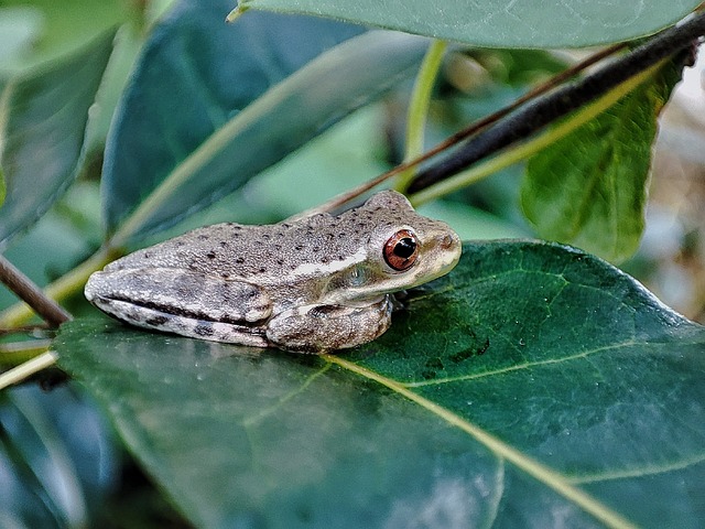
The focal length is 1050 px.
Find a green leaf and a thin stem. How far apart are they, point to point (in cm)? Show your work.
Green leaf: at (600, 174), depth ≈ 10.2 cm
Thin stem: at (470, 129), depth ≈ 9.8 cm
Gap in the image plane ≈ 1.4 cm
Depth gap = 10.2 − 9.8 = 0.4 cm
Total distance = √(gap in the image plane² + depth gap²) = √(1.4² + 0.4²) = 1.5 cm
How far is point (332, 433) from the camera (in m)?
0.07
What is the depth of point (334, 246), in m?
0.10
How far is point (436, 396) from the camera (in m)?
0.08
